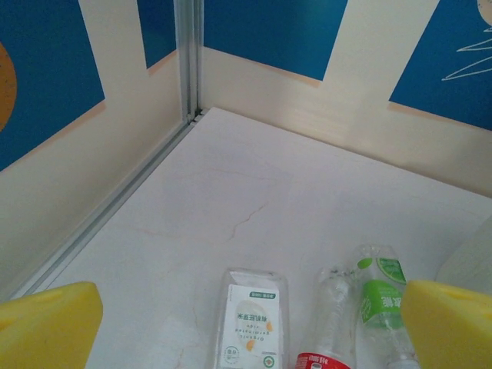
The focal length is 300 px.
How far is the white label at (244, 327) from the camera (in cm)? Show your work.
True size: about 6.1 cm
Opposite edges: (224, 325), (280, 331)
Size in the image = sqrt((280 - 224)^2 + (331 - 325)^2) = 56 px
Distance from the camera = focal length * true size / size in the image = 300 * 6.1 / 56 = 32.7 cm
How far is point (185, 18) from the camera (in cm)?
55.3
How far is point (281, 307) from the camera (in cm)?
34.4
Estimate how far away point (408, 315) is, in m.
0.09
